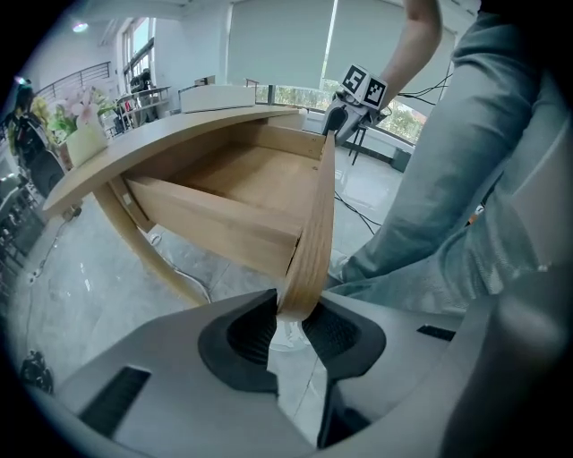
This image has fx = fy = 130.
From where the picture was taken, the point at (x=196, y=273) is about 45 cm away.
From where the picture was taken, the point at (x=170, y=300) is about 36 cm away.
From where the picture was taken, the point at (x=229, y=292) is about 42 cm away.
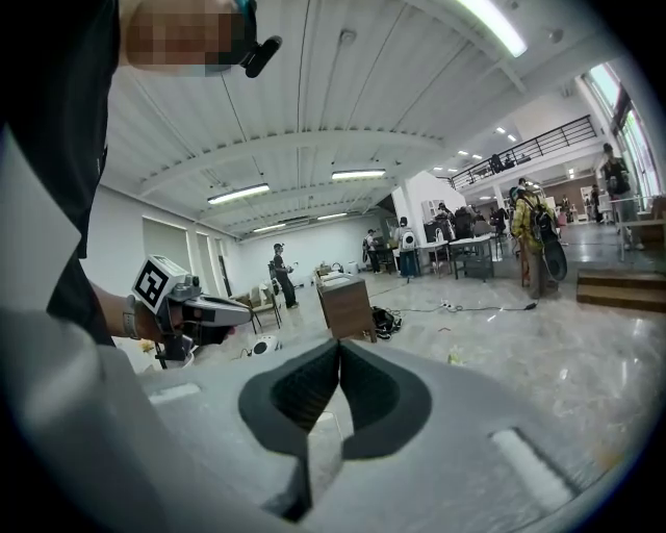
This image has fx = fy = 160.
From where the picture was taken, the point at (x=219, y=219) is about 380 cm away.
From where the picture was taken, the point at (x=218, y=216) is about 336 cm away.
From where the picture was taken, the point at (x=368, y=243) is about 487 cm away.
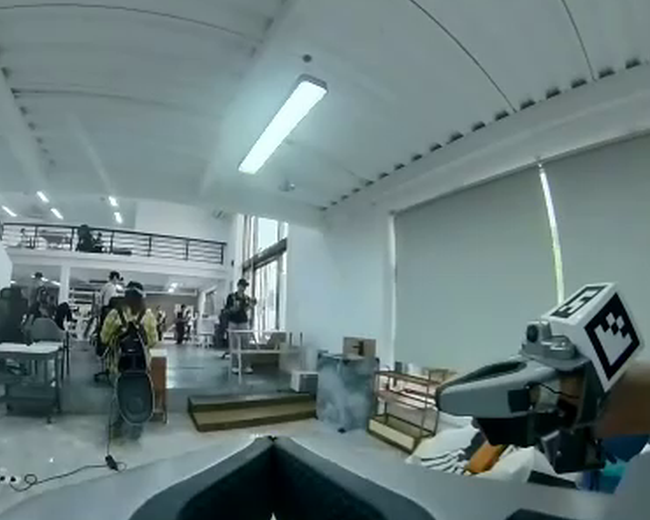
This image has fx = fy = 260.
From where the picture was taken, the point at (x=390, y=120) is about 235 cm away.
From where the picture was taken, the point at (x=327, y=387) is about 285 cm away.
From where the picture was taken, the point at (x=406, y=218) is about 335 cm away.
